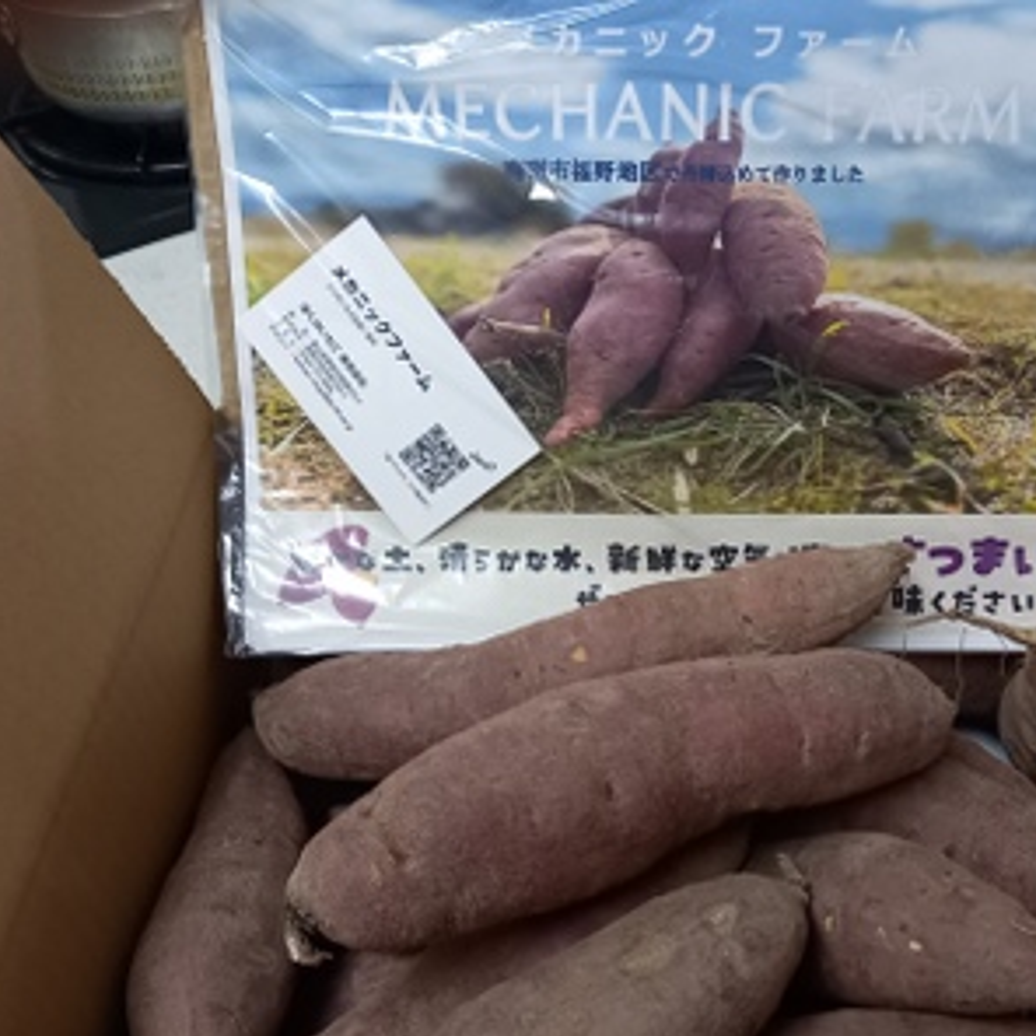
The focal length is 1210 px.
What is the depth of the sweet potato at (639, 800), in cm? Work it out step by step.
Endpoints: (293, 911), (921, 672)
Physical size ≈ 18.0 cm
Apparent size = √((921 - 293)² + (911 - 672)²) = 672 px
Depth = focal length × physical size / apparent size = 1210 × 18.0 / 672 = 32.4 cm
